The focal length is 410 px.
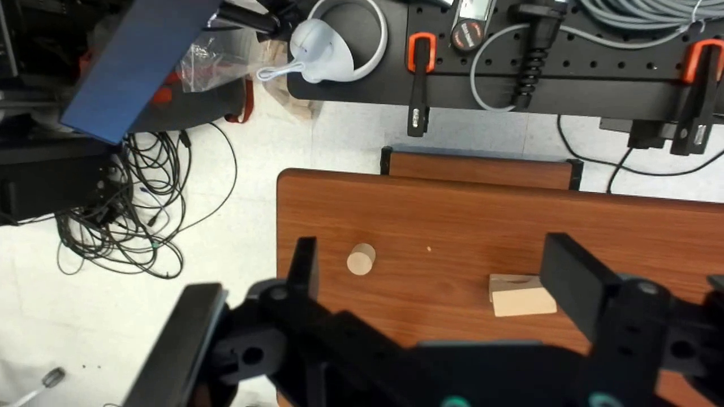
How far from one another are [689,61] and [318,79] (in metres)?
0.37

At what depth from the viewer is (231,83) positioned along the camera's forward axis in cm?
127.7

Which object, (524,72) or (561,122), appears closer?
(524,72)

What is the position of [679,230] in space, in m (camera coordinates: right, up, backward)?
(0.327, -0.026, -0.429)

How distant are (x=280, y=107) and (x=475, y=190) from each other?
3.326 ft

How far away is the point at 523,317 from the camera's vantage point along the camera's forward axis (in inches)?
19.04

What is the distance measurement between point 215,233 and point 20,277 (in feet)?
3.05

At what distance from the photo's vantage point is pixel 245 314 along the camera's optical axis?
0.11 meters

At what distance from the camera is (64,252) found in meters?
1.65

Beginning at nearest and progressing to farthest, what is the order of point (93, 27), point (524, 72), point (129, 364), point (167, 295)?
point (524, 72) → point (93, 27) → point (167, 295) → point (129, 364)

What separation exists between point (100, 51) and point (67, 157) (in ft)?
4.19

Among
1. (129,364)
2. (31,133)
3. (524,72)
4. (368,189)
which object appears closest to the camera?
(524,72)

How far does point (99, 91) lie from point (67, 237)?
5.502 ft

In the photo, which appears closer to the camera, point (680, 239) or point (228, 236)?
point (680, 239)

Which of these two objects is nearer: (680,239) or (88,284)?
(680,239)

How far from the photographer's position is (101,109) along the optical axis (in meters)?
0.24

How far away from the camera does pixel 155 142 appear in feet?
4.75

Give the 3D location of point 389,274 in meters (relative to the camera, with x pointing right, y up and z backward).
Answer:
(0.033, -0.085, -0.509)

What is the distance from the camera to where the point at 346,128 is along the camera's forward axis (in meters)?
1.32

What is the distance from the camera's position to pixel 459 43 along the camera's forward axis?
1.404 feet

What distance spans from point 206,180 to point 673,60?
1360 mm

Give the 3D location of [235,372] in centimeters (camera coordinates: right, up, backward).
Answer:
(-3.4, -4.5, -11.2)

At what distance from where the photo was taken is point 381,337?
0.294 ft
